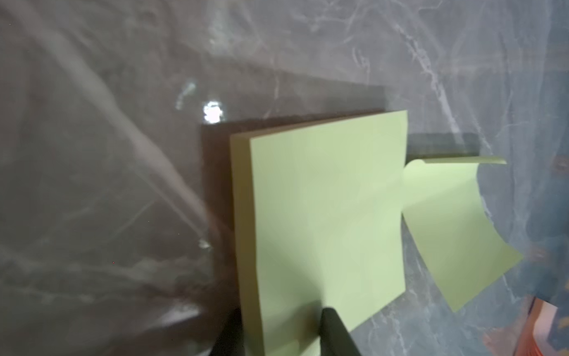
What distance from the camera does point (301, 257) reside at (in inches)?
3.42

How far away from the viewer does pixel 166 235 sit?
79mm

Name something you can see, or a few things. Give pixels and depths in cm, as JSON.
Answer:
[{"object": "single thin green page", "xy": [451, 230], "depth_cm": 14.5}]

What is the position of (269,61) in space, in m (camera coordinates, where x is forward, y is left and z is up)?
(0.084, 0.005, 0.033)

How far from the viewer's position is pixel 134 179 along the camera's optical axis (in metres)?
0.07

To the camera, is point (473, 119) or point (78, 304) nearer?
point (78, 304)

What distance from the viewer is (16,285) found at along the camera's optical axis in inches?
2.50

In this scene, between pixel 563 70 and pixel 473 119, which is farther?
pixel 563 70

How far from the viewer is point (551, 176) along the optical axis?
0.831 ft

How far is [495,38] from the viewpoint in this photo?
15.2 centimetres

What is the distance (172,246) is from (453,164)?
5.05 inches

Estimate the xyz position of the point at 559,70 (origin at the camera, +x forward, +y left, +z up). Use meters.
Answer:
(0.214, -0.216, 0.079)

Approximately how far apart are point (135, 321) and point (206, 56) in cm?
7.2

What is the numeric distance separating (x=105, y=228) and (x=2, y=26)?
0.145 feet

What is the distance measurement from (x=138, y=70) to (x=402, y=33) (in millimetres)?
101

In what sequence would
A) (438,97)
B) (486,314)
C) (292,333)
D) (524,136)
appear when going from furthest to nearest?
1. (486,314)
2. (524,136)
3. (438,97)
4. (292,333)

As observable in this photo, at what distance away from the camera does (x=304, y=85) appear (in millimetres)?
92

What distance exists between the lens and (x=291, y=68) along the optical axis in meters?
0.09
